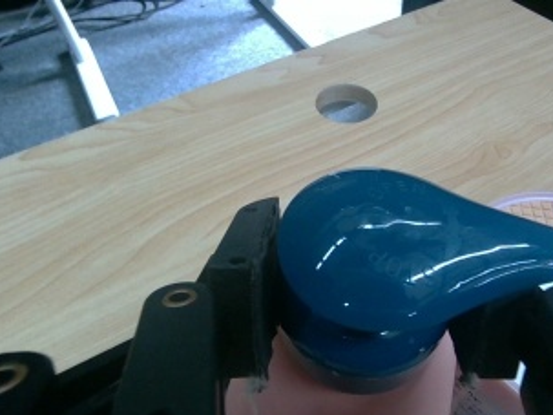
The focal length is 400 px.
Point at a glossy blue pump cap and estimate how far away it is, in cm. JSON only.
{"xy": [400, 253], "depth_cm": 7.2}
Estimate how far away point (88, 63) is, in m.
1.353
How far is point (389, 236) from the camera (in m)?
0.073
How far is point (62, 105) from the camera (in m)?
1.277
